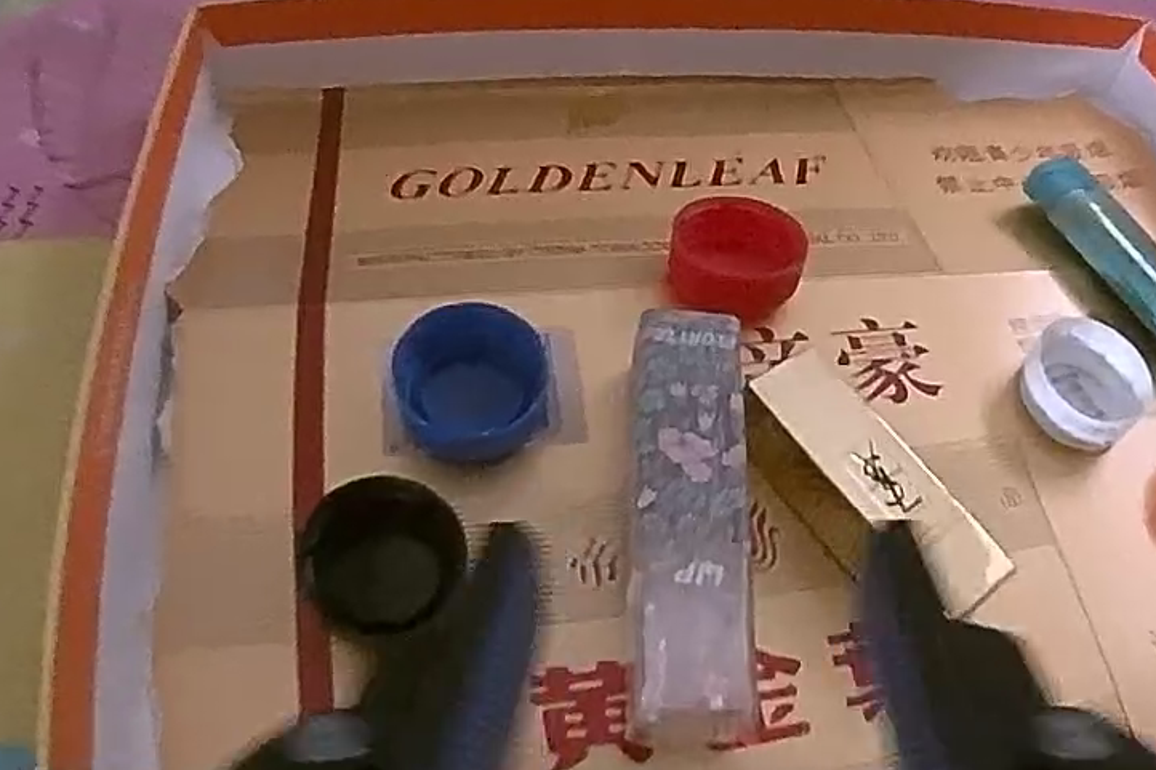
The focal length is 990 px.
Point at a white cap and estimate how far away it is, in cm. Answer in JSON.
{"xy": [1081, 381], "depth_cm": 21.3}
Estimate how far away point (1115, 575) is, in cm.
19.0
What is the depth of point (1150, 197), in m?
0.280
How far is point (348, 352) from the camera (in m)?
0.192
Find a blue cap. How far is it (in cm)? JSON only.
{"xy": [473, 381], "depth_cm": 18.6}
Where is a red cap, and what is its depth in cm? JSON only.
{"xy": [737, 250], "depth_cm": 22.1}
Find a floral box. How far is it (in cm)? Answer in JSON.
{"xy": [689, 522], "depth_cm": 16.2}
